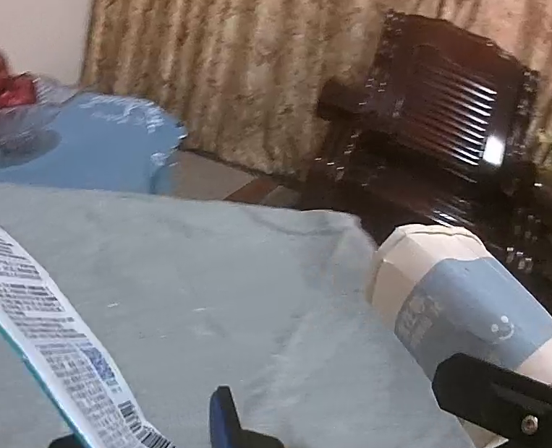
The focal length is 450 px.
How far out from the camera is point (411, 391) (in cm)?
31.6

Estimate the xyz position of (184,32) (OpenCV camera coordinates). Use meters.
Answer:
(-0.413, -0.997, 2.116)

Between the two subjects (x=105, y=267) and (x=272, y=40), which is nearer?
(x=105, y=267)

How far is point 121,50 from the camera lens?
2.229 metres

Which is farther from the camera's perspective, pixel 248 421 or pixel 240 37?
pixel 240 37

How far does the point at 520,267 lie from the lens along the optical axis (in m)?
1.206

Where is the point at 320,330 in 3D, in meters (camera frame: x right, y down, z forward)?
(0.039, 0.087, 0.366)

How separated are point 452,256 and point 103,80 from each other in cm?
253.3

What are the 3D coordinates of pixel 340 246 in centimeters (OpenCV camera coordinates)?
(6.8, 2.2, 46.4)

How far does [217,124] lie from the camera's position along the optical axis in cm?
225.6

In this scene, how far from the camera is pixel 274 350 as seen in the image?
328mm

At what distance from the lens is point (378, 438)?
27.7 centimetres

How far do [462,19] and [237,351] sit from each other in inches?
75.47

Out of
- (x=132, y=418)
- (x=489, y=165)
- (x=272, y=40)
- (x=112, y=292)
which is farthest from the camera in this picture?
(x=272, y=40)

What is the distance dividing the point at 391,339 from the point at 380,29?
181.5 centimetres

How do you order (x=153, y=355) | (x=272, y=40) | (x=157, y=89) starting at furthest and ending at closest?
(x=157, y=89), (x=272, y=40), (x=153, y=355)

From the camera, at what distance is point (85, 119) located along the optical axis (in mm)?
748

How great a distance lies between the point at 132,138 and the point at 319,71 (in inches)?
60.15

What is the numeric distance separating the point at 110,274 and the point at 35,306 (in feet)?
0.893

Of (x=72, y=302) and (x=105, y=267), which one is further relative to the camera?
(x=105, y=267)

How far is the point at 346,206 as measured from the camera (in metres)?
1.344

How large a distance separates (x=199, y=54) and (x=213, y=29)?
0.152 meters

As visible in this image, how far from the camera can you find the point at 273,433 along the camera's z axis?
0.257 metres
